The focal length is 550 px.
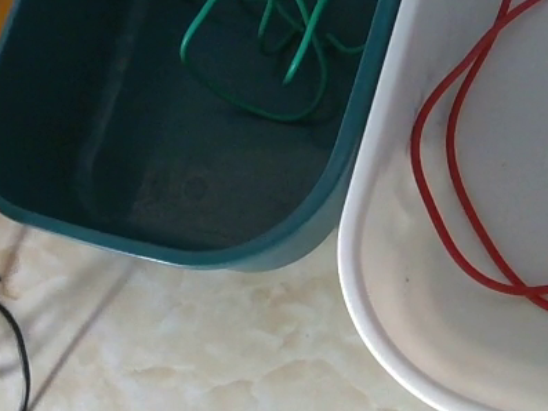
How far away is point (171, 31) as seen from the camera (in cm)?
28.7

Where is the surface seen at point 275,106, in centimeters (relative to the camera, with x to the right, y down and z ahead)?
(0.0, -4.5, 25.6)

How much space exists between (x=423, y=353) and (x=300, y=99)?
0.402ft

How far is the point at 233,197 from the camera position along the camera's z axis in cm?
24.8

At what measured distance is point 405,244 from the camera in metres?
0.216

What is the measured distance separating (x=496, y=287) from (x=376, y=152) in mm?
72

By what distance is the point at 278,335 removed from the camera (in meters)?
0.226

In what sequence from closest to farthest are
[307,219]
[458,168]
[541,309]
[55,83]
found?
[307,219], [541,309], [458,168], [55,83]

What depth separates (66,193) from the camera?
260mm

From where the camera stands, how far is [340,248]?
16.3 cm

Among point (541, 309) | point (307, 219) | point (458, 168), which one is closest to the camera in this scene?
point (307, 219)

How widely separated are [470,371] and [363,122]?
10.0 centimetres

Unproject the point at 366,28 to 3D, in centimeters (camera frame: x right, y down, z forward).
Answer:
(4.1, -7.9, 25.4)

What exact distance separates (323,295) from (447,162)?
7.3 cm

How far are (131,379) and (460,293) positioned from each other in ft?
0.474

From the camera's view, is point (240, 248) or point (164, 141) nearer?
point (240, 248)

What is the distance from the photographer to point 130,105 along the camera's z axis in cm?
28.0

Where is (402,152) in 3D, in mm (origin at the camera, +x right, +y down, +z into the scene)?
(44, -18, 196)

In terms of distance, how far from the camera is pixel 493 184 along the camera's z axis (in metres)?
0.219

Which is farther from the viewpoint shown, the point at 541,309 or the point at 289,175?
the point at 289,175

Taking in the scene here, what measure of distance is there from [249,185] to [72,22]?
0.118m

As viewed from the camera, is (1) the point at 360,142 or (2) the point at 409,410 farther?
(2) the point at 409,410

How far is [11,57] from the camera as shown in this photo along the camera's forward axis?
0.232 metres
